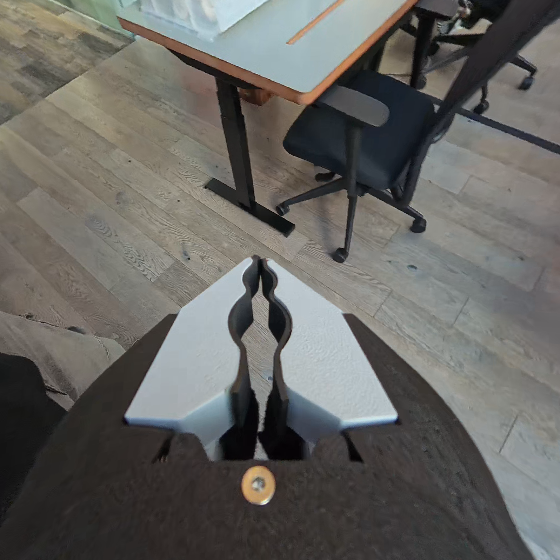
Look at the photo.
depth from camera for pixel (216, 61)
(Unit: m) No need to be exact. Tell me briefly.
I'd say 0.80 meters.
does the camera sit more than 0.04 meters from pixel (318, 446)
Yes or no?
yes
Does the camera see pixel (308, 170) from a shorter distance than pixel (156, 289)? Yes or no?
no
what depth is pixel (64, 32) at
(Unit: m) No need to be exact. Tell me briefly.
Pixel (64, 32) sits about 2.41 meters away.
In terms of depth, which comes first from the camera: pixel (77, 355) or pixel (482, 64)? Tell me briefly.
That would be pixel (77, 355).
